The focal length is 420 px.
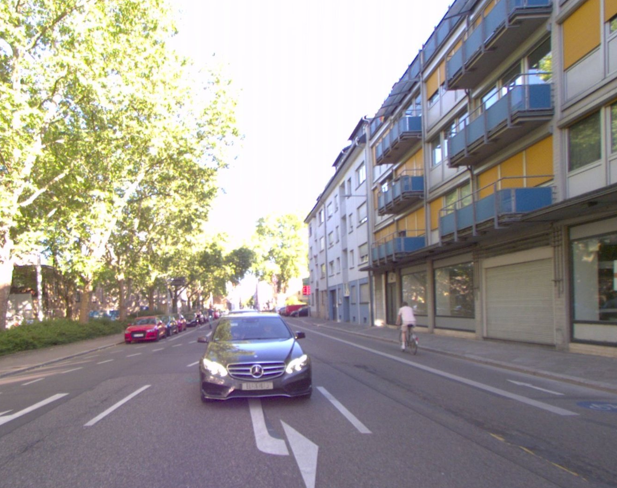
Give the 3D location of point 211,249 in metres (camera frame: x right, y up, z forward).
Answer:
(-10.12, -0.60, 42.97)

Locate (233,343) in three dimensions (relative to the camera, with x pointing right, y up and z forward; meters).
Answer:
(-1.59, -2.08, 8.54)

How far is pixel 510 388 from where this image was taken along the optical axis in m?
8.91

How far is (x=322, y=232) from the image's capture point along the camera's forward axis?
47.1 metres

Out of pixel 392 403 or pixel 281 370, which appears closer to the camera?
pixel 281 370

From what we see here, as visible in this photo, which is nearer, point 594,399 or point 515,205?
point 594,399

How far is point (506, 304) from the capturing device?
15315 millimetres

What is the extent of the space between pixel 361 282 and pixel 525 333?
17938 millimetres

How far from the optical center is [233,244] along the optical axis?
6239cm

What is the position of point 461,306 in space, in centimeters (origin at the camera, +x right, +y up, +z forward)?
(810, -359, 2478)

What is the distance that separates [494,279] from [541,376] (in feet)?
21.9

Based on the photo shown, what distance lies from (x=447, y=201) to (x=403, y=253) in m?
2.80

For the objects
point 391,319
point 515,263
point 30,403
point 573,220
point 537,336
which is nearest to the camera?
point 30,403

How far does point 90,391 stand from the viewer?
8174 mm

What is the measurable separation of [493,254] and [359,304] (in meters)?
16.8

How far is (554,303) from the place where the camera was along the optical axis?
13187mm

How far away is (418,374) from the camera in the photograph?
10.4m

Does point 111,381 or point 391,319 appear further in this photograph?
point 391,319

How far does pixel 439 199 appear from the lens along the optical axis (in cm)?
2019

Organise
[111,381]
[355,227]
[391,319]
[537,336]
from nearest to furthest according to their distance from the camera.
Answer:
[111,381], [537,336], [391,319], [355,227]

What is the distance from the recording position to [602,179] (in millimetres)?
11968

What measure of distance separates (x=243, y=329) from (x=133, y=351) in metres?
11.4

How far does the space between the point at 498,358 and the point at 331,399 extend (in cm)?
686
